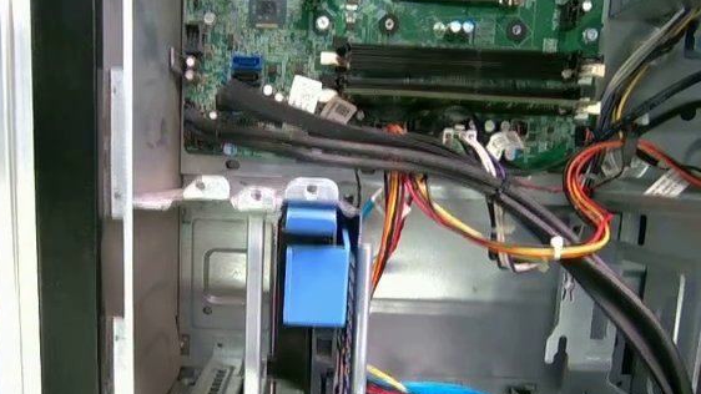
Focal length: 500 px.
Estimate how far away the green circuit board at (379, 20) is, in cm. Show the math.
Real size ~ 24.5 cm
Opposite edges: (185, 20), (603, 20)
Apparent size = 603 - 185 = 418 px
Distance from the camera = focal length * real size / apparent size = 500 * 24.5 / 418 = 29.3 cm
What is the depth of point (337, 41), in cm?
26.9
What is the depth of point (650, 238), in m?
0.240
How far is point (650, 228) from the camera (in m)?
0.240
